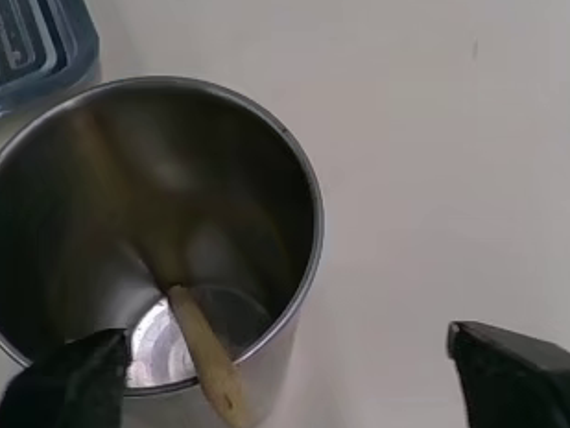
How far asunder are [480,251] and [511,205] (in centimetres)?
2.0

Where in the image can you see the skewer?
[205, 356]

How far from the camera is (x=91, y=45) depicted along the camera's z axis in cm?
26.4

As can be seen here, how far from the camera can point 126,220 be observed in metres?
0.19

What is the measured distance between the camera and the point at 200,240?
19.5 centimetres

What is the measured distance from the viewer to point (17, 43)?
0.27 metres

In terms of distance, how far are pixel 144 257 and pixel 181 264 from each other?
1.0 cm

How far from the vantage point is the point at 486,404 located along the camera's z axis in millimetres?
88

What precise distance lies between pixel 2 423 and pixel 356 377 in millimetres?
152

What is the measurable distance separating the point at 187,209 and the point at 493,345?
114 mm

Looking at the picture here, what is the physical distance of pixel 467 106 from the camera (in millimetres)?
255

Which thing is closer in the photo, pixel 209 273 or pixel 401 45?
pixel 209 273

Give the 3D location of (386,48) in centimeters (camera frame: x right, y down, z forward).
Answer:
(3.6, -5.8, 26.8)

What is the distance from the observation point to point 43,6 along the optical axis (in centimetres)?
27.8

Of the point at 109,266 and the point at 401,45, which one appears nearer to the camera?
the point at 109,266

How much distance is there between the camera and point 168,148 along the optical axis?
0.17 metres

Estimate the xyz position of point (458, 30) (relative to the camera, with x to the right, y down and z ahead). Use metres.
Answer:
(0.062, -0.065, 0.272)

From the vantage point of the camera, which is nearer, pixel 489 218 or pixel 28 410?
pixel 28 410
